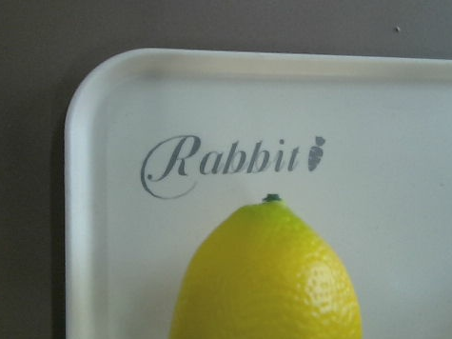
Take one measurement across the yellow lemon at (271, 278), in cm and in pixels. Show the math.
Actual size ≈ 5.1 cm
Opposite edges: (184, 278), (349, 278)
Apparent size = 349 - 184 = 165 px
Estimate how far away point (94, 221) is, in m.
0.184
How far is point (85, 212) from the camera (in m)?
0.182
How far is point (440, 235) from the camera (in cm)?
23.0
